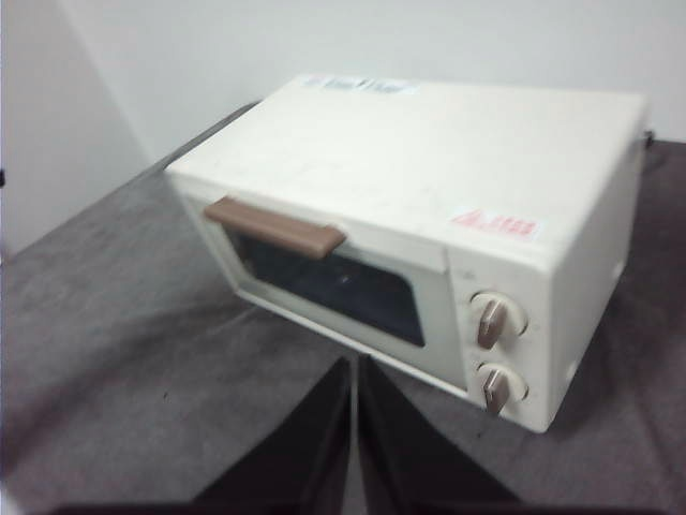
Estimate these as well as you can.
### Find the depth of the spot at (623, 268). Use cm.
The spot at (623, 268) sits about 45.9 centimeters away.

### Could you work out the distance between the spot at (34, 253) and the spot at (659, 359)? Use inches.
Roughly 34.3 inches.

